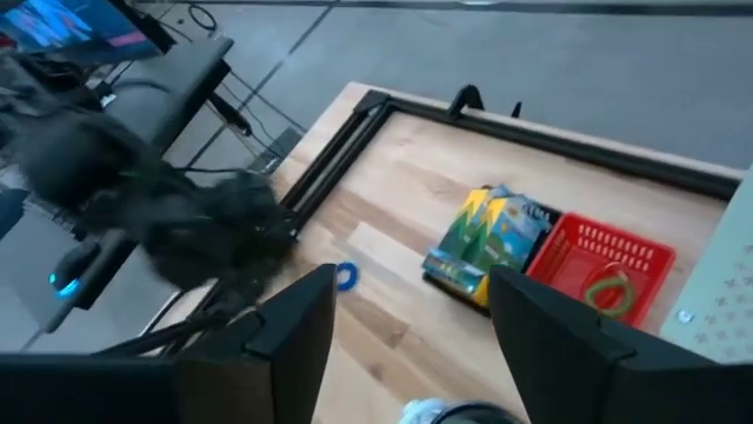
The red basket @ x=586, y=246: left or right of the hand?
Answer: Should be right.
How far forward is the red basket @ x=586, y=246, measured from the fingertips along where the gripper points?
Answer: 12.6 inches in the pointing direction.
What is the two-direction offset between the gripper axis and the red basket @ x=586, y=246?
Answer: Move the gripper 9.5 inches right and 5.6 inches down.
